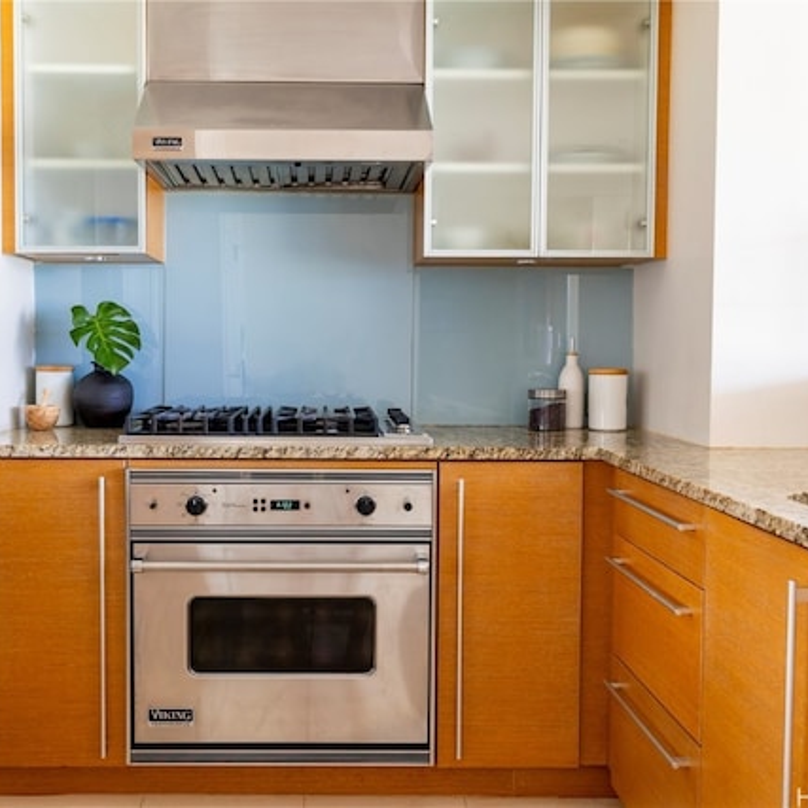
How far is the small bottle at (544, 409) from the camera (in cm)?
273.0
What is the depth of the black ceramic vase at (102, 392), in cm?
273.2
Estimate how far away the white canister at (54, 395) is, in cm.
279.5
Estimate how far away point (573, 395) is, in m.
2.793
